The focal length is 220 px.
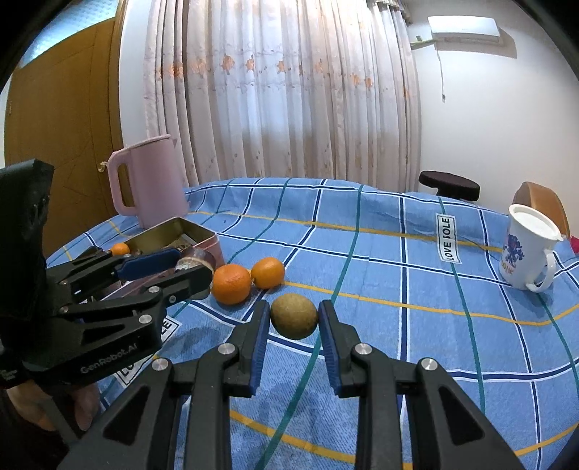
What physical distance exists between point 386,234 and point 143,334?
342 mm

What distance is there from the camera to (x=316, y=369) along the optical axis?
0.516 ft

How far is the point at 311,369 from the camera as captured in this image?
0.158m

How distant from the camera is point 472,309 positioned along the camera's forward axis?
179 millimetres

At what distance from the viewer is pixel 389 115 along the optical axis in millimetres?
1579

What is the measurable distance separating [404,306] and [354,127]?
159.5 centimetres

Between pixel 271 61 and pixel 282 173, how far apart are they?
2.389ft

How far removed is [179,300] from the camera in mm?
122

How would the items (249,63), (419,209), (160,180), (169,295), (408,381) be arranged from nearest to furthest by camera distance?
(408,381) → (169,295) → (419,209) → (160,180) → (249,63)

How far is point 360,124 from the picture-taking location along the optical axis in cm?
145.2

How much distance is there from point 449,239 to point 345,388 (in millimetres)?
329

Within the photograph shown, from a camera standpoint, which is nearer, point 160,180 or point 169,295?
point 169,295

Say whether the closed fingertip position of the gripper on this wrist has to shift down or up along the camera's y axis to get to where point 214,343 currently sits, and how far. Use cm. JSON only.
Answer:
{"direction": "down", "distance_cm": 5.1}

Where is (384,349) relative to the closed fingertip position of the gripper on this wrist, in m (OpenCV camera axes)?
(0.077, 0.048, 0.034)

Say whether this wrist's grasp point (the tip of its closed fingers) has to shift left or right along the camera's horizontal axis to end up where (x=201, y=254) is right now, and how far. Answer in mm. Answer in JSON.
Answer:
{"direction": "left", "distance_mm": 73}

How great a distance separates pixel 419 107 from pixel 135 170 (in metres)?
2.536

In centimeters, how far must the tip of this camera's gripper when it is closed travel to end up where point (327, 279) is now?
13.4

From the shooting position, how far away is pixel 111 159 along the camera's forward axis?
342 millimetres

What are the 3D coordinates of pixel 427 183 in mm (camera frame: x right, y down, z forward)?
(1177, -575, 1617)

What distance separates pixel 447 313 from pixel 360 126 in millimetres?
1664

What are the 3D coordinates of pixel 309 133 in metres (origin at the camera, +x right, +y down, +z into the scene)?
(0.110, -0.743, 1.295)

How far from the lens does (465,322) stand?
6.56 inches

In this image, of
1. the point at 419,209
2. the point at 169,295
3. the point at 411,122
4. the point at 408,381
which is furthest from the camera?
the point at 411,122

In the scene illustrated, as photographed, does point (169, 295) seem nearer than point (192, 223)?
Yes

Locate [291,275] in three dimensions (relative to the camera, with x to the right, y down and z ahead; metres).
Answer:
(-0.001, 0.032, 0.270)

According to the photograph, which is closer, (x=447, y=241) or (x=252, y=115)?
(x=447, y=241)

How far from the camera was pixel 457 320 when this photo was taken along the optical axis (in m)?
0.172
